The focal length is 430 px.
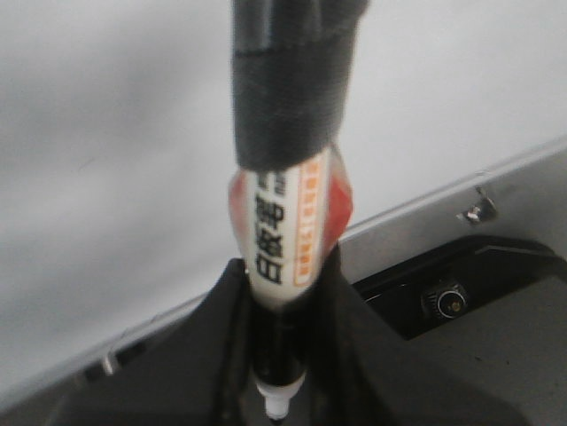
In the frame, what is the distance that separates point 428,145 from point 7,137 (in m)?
0.201

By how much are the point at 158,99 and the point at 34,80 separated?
0.040 metres

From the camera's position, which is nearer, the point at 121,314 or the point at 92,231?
the point at 92,231

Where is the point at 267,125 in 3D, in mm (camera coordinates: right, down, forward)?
(-3, -10, 66)

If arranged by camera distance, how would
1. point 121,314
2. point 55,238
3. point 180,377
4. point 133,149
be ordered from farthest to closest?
point 121,314, point 55,238, point 133,149, point 180,377

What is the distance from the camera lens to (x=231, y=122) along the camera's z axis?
7.19 inches

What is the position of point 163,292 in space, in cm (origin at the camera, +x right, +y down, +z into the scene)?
(-7.0, 5.8, 25.4)

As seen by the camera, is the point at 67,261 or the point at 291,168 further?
the point at 67,261

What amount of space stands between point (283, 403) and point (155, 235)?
0.421 feet

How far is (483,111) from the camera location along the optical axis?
0.772 ft

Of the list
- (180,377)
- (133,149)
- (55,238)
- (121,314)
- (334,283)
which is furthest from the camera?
(121,314)

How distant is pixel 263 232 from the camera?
3.17 inches

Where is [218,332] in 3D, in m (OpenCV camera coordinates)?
(-0.012, 0.025, 0.079)

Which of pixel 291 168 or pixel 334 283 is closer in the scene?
pixel 291 168

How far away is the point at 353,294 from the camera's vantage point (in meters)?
0.095

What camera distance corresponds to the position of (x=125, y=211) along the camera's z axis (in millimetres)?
203

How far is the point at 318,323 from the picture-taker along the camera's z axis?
94 millimetres

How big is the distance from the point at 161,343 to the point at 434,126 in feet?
0.645

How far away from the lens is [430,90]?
0.209m

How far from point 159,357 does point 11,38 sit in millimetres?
109

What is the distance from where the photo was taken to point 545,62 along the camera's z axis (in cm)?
21.6

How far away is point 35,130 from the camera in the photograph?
6.08 inches
